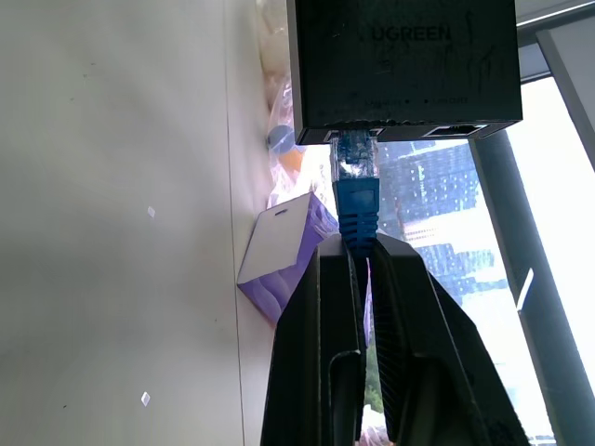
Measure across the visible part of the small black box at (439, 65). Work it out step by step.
Real span ≈ 5.3 cm
Edge pixels: (292, 72), (519, 62)
Apparent span = √((519 − 292)² + (72 − 62)²) = 227 px
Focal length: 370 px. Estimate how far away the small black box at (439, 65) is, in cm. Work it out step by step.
Depth = focal length × real span / apparent span = 370 × 5.3 / 227 = 8.6 cm
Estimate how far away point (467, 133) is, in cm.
9.3
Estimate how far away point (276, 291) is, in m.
0.316
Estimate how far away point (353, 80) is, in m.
0.083
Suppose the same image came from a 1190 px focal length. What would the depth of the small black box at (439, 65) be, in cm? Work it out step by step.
Depth = focal length × real span / apparent span = 1190 × 5.3 / 227 = 27.8 cm
